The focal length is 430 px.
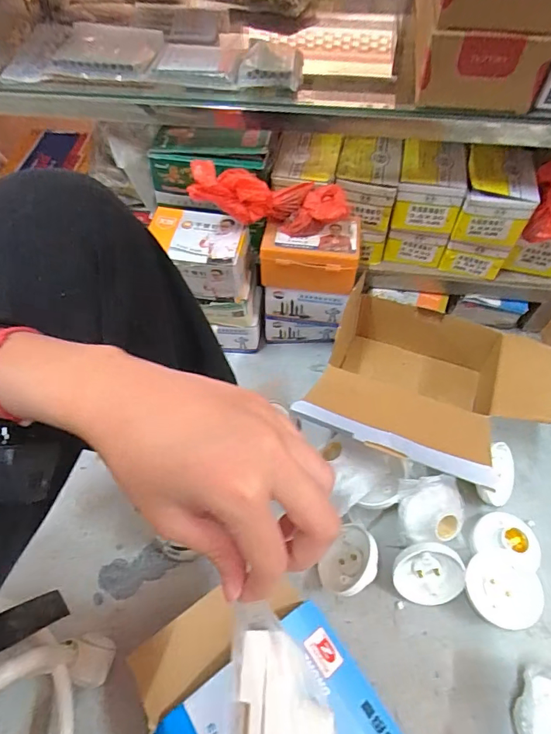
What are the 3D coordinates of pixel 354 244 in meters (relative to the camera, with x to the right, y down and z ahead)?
(0.097, -0.152, 0.533)

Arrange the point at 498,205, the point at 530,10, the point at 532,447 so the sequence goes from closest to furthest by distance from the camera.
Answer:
the point at 530,10 → the point at 498,205 → the point at 532,447

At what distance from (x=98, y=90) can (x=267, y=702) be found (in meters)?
0.565

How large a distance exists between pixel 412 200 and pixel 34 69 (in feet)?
1.511

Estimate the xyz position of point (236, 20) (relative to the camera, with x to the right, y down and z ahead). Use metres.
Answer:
(-0.052, -0.453, 0.560)

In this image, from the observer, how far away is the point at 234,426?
17.7cm

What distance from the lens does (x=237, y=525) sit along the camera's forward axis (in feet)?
0.535

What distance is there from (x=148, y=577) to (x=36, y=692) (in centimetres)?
15.3

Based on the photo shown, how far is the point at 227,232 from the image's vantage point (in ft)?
1.768

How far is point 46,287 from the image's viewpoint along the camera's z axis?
0.310 m

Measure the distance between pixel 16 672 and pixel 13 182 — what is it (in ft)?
1.307

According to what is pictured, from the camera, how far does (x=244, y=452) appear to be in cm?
17.0

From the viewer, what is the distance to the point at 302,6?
58.4 cm

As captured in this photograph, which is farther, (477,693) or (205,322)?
(477,693)

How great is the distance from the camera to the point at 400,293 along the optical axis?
2.215 ft

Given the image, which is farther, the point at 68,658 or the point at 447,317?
the point at 447,317

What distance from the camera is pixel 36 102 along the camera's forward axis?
48.3 centimetres

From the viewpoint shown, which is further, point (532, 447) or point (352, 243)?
point (532, 447)

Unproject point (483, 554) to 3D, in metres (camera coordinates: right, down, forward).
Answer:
(0.241, 0.217, 0.504)

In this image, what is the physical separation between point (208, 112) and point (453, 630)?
2.112 feet

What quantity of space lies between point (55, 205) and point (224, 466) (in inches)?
8.20

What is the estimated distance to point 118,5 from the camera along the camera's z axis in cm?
55.4

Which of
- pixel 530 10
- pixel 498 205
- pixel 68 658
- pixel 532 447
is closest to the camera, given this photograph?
pixel 530 10
